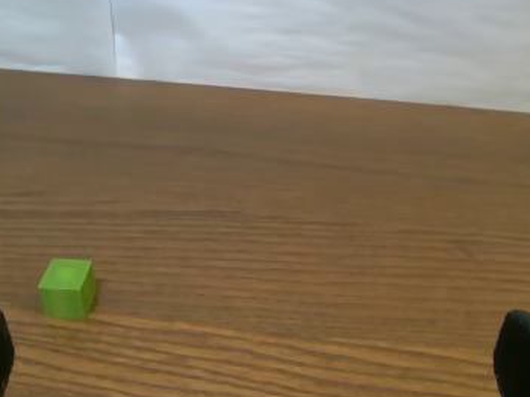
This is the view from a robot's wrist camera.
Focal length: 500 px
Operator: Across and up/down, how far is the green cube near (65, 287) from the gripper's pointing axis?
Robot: Left by 11.7 cm, down by 12.6 cm
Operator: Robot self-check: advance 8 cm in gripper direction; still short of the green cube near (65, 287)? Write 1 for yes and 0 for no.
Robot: 1
